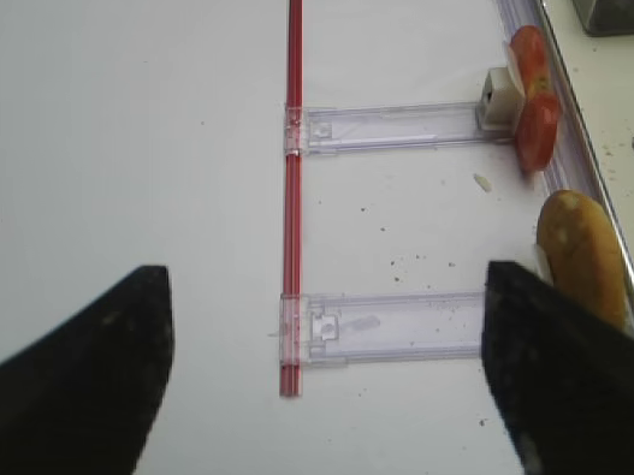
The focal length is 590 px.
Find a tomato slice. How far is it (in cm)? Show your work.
Location: (537, 126)
Edges: (529, 173), (542, 93)
Apparent size = √((542 - 529)² + (173 - 93)²) = 81 px
Actual size ≈ 4.8 cm
Distance from the camera = focal length · actual size / apparent size = 590 · 4.8 / 81 = 35.0 cm
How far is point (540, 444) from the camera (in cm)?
9.5
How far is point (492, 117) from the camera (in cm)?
38.5
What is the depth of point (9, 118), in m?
0.439
